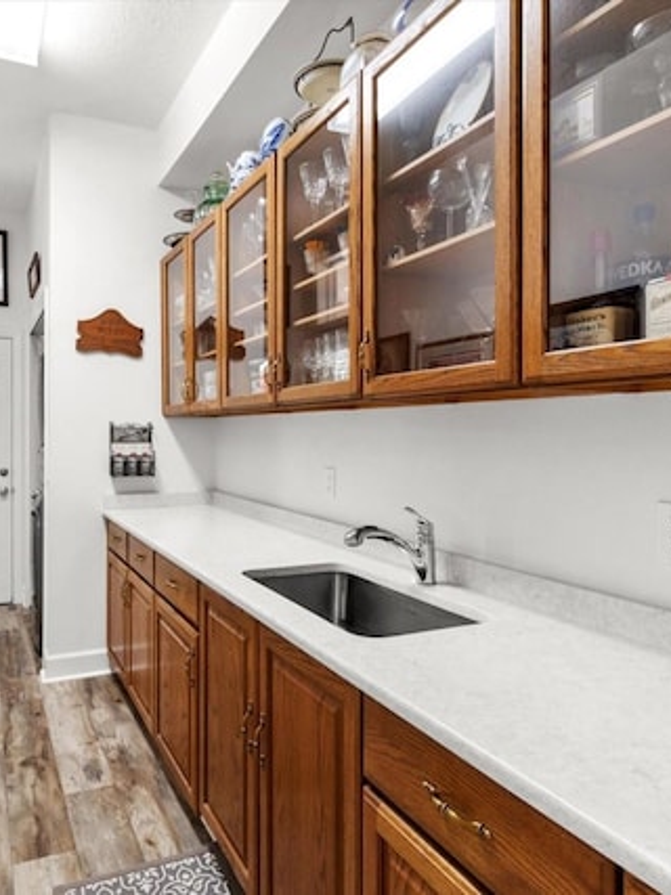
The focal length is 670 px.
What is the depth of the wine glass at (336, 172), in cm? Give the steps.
Opposite edges: (329, 146), (341, 204)
Physical span ≈ 17.0 cm
Apparent span = sqrt((341 - 329)^2 + (204 - 146)^2) = 59 px
Depth = focal length * physical span / apparent span = 670 * 17.0 / 59 = 193.1 cm
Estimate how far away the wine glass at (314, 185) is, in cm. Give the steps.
Opposite edges: (310, 161), (318, 209)
Physical span ≈ 15.0 cm
Apparent span = sqrt((318 - 310)^2 + (209 - 161)^2) = 49 px
Depth = focal length * physical span / apparent span = 670 * 15.0 / 49 = 205.1 cm
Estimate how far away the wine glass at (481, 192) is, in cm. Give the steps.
Opposite edges: (485, 162), (476, 228)
Physical span ≈ 13.6 cm
Apparent span = sqrt((485 - 476)^2 + (228 - 162)^2) = 67 px
Depth = focal length * physical span / apparent span = 670 * 13.6 / 67 = 136.0 cm
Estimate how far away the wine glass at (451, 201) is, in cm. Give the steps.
Opposite edges: (452, 160), (455, 236)
Physical span ≈ 16.9 cm
Apparent span = sqrt((455 - 452)^2 + (236 - 160)^2) = 76 px
Depth = focal length * physical span / apparent span = 670 * 16.9 / 76 = 149.0 cm
